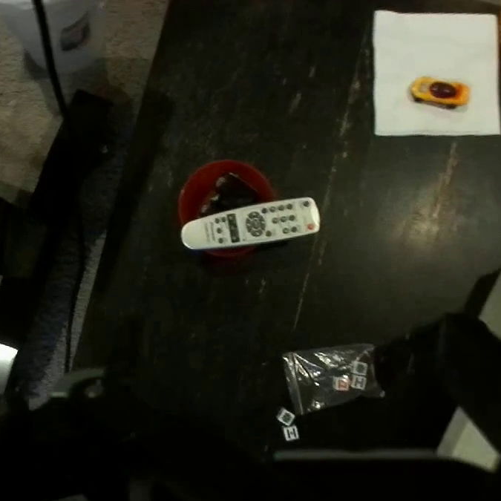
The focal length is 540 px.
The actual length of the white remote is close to 6 in.
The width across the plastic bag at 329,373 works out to 3 in.
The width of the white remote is 2 in.
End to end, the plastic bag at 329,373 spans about 4 in.
